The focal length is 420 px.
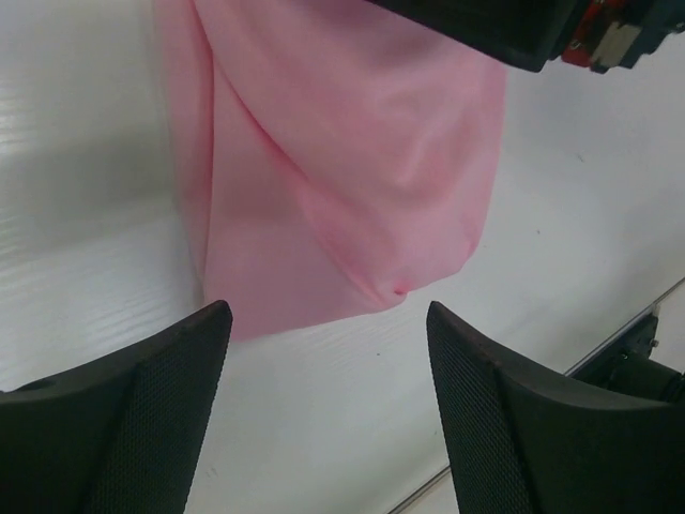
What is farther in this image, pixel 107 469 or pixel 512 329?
pixel 512 329

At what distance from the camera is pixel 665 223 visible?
19.29 inches

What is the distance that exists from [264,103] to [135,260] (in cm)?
8.7

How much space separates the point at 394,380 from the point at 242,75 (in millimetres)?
220

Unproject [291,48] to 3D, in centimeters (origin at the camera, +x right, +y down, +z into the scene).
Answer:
(-2.1, -8.7, 17.1)

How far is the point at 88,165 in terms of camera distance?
0.526 ft

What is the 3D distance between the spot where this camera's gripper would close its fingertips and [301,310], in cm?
7.2

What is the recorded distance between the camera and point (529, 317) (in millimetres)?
378

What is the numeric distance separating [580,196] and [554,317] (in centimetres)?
11.9

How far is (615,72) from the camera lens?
1.108 ft

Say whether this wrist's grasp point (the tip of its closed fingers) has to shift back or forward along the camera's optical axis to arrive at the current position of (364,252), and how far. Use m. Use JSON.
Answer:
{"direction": "forward", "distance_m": 0.059}

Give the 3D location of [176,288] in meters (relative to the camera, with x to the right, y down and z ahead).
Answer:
(-0.077, 0.013, 0.193)

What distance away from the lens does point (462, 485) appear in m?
0.10

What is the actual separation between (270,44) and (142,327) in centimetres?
13.5

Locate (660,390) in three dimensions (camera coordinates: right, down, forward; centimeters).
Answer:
(35.0, 14.2, 45.7)

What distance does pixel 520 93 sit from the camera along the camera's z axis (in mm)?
282

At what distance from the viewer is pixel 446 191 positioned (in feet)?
0.73

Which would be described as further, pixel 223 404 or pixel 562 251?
pixel 562 251

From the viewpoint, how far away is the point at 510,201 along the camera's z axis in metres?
0.31

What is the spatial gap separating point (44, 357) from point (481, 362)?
0.571ft

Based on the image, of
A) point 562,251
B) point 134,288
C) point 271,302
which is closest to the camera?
point 134,288

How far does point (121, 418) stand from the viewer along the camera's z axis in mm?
76

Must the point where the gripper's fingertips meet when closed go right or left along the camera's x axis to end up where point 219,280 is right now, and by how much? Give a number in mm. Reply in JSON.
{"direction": "left", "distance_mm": 52}

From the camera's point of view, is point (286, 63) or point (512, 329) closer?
point (286, 63)

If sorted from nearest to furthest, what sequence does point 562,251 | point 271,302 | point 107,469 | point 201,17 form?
point 107,469, point 201,17, point 271,302, point 562,251

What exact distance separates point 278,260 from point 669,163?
0.46 metres

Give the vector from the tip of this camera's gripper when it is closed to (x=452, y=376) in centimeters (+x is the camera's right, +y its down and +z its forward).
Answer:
(3.5, 1.4, -3.9)
